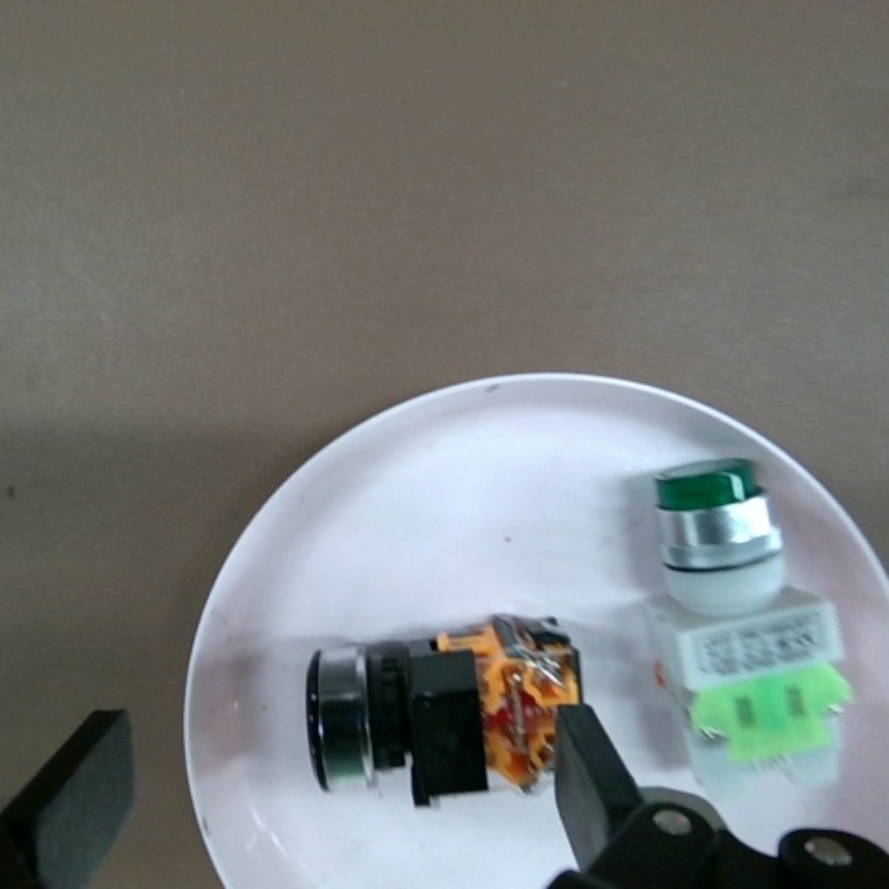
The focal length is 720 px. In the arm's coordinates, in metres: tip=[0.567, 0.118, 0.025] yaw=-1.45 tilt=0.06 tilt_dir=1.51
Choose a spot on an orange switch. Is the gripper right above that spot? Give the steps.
Orange switch: at (432, 712)
Spot straight below the gripper: (352, 708)
Error right in the picture ≈ 0.020 m
Error up in the picture ≈ 0.000 m
Picture right, in the arm's axes = (cos(yaw), sin(yaw)) = (cos(-1.45), sin(-1.45)) = (0.121, -0.993)
Picture up, in the arm's axes = (-sin(yaw), cos(yaw)) = (0.993, 0.121)
Move = error right × picture right + error up × picture up = 0.020 × (0.121, -0.993) + 0.000 × (0.993, 0.121) = (0.002, -0.020) m
Goal = tip + move = (0.567, 0.118) + (0.002, -0.020) = (0.569, 0.098) m
Distance to move = √(0.002² + (-0.020)²) = 0.02010 m
Lined up (within 0.02 m)? 0.02010 ≥ 0.02, so no
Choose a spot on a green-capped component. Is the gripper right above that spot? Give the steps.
Green-capped component: at (721, 602)
Spot straight below the gripper: (352, 708)
Error right in the picture ≈ 0.089 m
Error up in the picture ≈ 0.025 m
Picture right, in the arm's axes = (cos(yaw), sin(yaw)) = (cos(-1.45), sin(-1.45)) = (0.121, -0.993)
Picture up, in the arm's axes = (-sin(yaw), cos(yaw)) = (0.993, 0.121)
Move = error right × picture right + error up × picture up = 0.089 × (0.121, -0.993) + 0.025 × (0.993, 0.121) = (0.036, -0.085) m
Goal = tip + move = (0.567, 0.118) + (0.036, -0.085) = (0.603, 0.033) m
Distance to move = √(0.036² + (-0.085)²) = 0.092 m
Lined up (within 0.02 m)? 0.092 ≥ 0.02, so no
